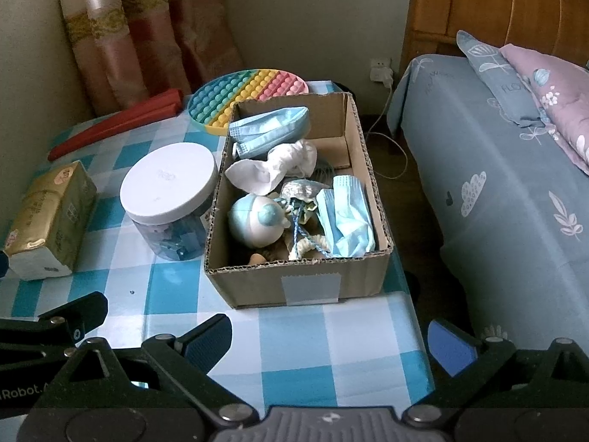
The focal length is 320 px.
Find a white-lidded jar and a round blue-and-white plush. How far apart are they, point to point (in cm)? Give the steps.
White-lidded jar: pixel (168, 202), depth ≈ 23.9 cm
Round blue-and-white plush: pixel (256, 222), depth ≈ 25.3 cm
Difference across the image ≈ 7.6 cm
Depth difference = 25.3 − 23.9 = 1.4 cm
Straight-line distance = √(difference across the image² + depth difference²) = √(7.6² + 1.4²) = 7.7 cm
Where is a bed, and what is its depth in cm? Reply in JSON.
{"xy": [557, 209], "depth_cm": 50.5}
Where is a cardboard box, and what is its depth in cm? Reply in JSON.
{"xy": [299, 288], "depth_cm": 23.8}
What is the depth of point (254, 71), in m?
0.502
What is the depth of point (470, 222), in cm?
69.6
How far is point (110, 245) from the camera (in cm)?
29.3
